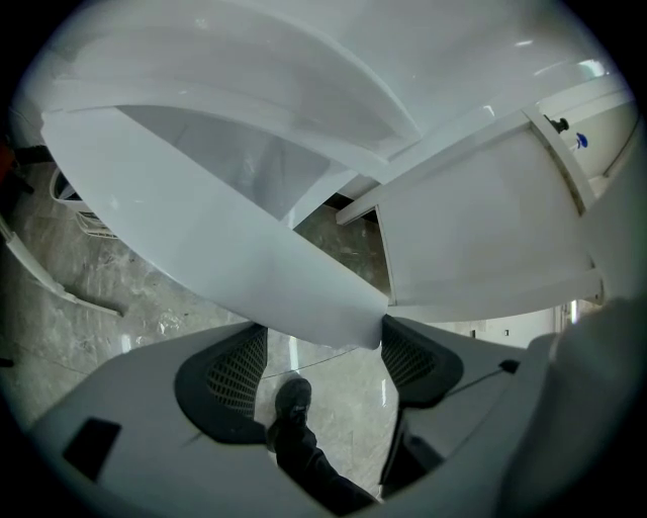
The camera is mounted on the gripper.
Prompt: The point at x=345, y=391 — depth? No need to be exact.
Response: Approx. 19 in.

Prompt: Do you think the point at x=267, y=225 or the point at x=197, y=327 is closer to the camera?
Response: The point at x=267, y=225.

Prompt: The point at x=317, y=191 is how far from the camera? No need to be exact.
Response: Approx. 8 in.

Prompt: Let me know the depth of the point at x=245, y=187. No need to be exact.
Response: Approx. 15 in.

